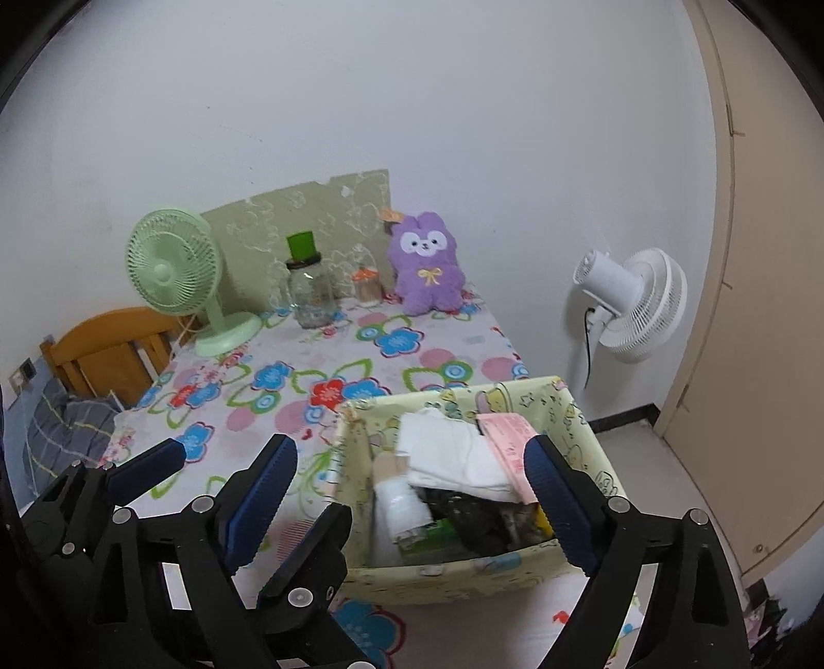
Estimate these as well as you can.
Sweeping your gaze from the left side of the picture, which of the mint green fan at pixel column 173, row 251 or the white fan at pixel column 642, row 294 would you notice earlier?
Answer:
the mint green fan
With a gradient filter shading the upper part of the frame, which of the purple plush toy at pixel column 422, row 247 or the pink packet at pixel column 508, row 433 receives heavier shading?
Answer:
the purple plush toy
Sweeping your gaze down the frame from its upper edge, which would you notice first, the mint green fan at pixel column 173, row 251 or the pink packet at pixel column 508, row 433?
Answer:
the mint green fan
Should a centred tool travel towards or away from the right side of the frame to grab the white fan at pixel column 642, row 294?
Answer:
towards
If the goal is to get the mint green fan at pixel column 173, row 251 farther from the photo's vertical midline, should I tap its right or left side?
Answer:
right
